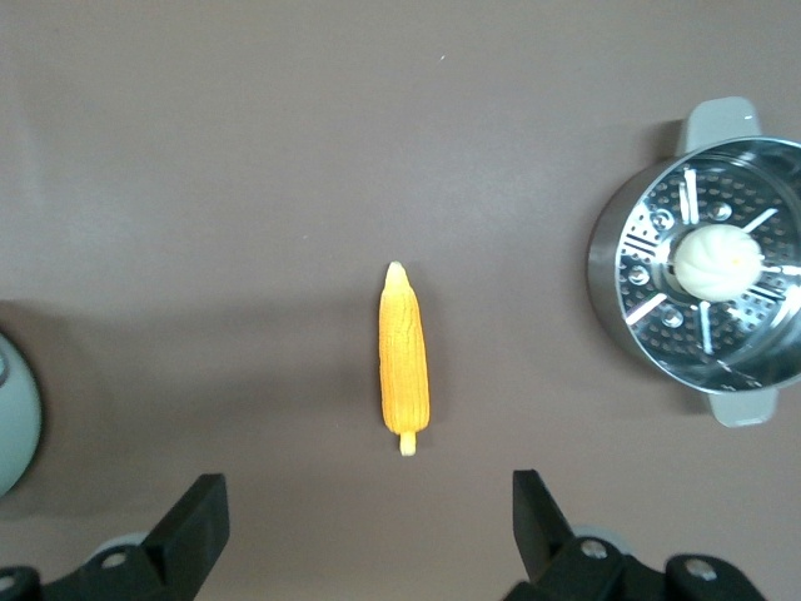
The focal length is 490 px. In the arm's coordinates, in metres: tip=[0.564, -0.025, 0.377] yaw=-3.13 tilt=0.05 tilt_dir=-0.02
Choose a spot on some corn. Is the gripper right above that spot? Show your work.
Corn: at (402, 347)
Going straight down, the gripper lands at: (405, 324)
Error right in the picture: about -0.003 m
Error up in the picture: about -0.023 m
Picture right, in the arm's axes = (cos(yaw), sin(yaw)) = (cos(-3.13), sin(-3.13)) = (-1.000, -0.012)
Picture up, in the arm's axes = (-sin(yaw), cos(yaw)) = (0.012, -1.000)
Move = error right * picture right + error up * picture up = -0.003 * (-1.000, -0.012) + (-0.023) * (0.012, -1.000) = (0.003, 0.023) m
Target = tip + move = (0.564, -0.025) + (0.003, 0.023) = (0.567, -0.002) m
Distance to move = sqrt(0.003^2 + 0.023^2) = 0.023 m
Lined up (within 0.02 m)? 0.023 >= 0.02, so no
